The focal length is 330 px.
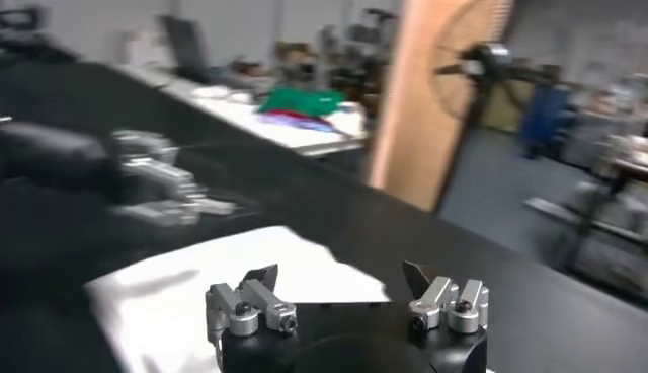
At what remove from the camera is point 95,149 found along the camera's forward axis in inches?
9.43

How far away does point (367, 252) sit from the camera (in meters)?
0.472

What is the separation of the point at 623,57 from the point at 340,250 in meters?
7.029

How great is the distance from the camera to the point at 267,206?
0.548 m

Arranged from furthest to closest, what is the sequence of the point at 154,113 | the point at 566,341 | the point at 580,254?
the point at 580,254, the point at 154,113, the point at 566,341

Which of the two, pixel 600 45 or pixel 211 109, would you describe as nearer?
pixel 211 109

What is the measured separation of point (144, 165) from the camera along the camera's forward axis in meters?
0.251

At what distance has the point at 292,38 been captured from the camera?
4.360m

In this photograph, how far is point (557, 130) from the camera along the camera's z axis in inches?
215.12

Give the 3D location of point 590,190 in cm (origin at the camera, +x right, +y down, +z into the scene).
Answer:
(254.4, -1.5, 316.3)

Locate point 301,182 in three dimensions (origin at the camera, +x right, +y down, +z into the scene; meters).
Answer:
(-0.048, -0.017, 0.658)

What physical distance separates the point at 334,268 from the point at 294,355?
293mm

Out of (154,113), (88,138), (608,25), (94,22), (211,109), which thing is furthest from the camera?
(608,25)

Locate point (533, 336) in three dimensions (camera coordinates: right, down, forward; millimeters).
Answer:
(235, 163, 373)

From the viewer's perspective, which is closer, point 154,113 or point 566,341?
point 566,341

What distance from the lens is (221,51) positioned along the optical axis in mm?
3809

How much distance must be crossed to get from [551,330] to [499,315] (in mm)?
59

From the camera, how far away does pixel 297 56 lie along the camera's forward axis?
4409 mm

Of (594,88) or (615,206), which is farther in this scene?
(594,88)

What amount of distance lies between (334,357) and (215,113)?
3.411ft

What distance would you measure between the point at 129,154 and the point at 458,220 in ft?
8.581

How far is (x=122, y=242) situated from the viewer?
1.332 ft

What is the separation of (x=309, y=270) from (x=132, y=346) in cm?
19.9
